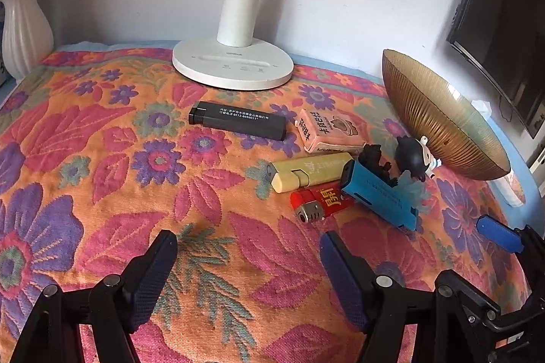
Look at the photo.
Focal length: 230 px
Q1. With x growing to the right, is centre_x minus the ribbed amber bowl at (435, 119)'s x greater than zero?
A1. No

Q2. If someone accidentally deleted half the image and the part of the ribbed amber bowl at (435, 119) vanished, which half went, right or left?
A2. Right

